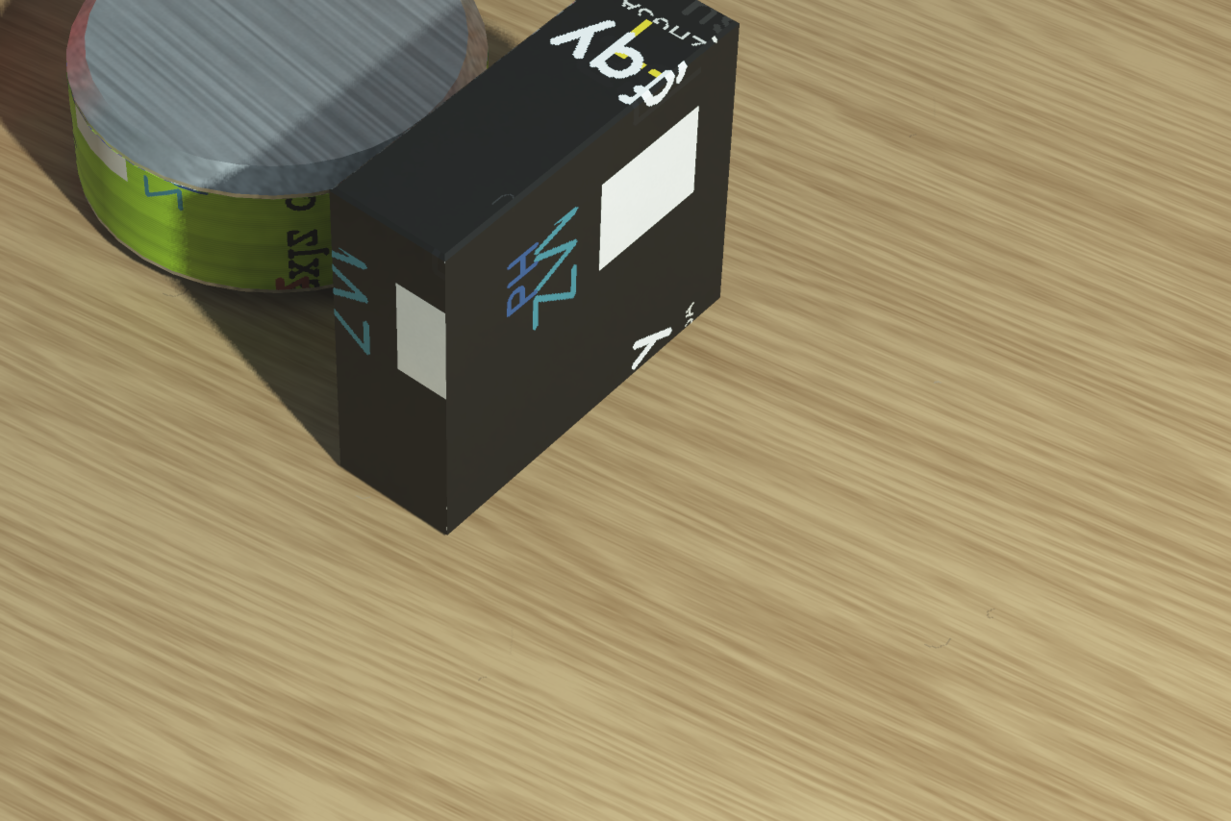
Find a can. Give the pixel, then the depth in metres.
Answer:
(250,121), 0.714 metres

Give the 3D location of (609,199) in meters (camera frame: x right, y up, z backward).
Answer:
(-0.001, 0.039, -0.673)

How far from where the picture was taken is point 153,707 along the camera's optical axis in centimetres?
65.9

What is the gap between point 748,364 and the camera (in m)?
0.722

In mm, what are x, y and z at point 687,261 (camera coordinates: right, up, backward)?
(14, 29, -713)

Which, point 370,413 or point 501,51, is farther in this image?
point 501,51

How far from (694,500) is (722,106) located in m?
0.075

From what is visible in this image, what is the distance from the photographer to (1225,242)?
0.749 meters

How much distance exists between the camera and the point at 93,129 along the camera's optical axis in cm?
71.8

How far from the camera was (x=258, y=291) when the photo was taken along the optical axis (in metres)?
0.726

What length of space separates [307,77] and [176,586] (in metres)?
0.111

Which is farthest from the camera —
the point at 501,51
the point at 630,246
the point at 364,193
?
the point at 501,51

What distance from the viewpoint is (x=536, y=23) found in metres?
0.789

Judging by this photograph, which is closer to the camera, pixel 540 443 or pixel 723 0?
pixel 540 443

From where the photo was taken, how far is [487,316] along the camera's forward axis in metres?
0.657

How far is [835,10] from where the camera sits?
795 millimetres

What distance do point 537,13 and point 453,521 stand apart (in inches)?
5.92

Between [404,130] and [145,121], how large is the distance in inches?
2.00
